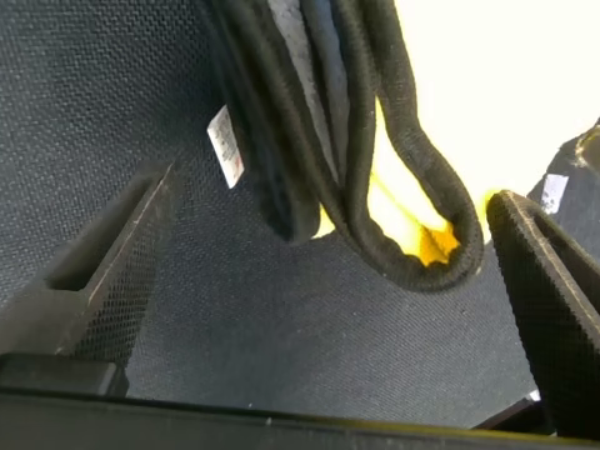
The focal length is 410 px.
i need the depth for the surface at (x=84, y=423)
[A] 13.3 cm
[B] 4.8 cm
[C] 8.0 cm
B
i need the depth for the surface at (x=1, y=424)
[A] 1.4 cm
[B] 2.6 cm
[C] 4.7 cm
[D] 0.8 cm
C
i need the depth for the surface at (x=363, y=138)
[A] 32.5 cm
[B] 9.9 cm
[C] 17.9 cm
B
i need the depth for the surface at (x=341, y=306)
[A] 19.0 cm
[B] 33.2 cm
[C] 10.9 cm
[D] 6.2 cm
A
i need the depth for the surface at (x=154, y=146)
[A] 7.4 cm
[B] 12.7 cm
B
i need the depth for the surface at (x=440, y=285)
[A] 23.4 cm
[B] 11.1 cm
B
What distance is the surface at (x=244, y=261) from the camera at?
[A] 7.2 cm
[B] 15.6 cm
B
